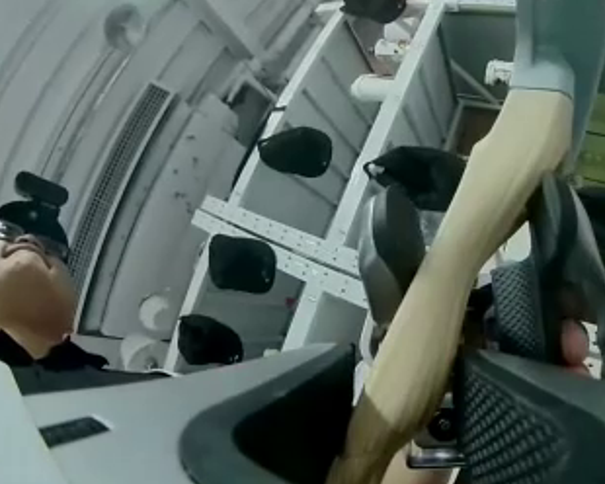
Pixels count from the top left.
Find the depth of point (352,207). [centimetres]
77.2cm
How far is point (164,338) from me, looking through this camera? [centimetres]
127.8cm
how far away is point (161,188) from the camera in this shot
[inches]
62.2in
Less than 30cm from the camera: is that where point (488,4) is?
No
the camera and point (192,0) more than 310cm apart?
No
